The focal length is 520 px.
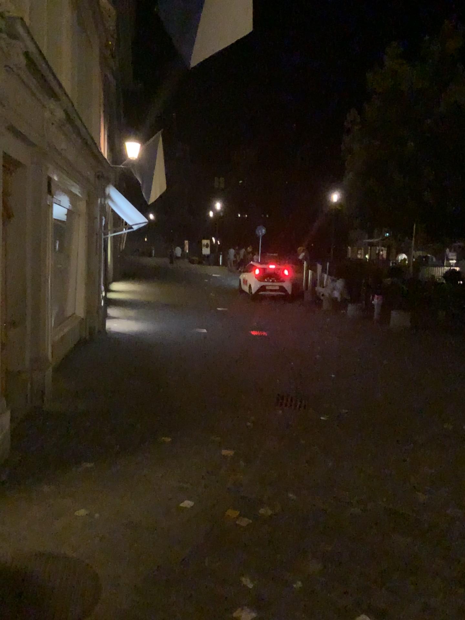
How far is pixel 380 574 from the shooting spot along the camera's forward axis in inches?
105

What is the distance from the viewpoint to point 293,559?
109 inches

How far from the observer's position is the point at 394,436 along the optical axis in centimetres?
489

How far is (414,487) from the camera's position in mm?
3758

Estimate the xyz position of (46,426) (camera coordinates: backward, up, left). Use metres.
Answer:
(-4.69, -1.12, 1.68)

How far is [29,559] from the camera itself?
104 inches

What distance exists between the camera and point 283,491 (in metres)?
3.61

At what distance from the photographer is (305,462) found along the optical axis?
4168 millimetres

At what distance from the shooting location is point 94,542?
2.82 metres

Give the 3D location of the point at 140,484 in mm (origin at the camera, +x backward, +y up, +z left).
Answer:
(-3592, -1260, 633)

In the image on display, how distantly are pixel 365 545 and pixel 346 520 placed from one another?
0.92 ft

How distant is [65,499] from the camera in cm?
331

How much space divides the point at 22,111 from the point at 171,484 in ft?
10.4

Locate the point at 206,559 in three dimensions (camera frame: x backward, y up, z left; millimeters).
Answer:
(-2732, -1355, 136)
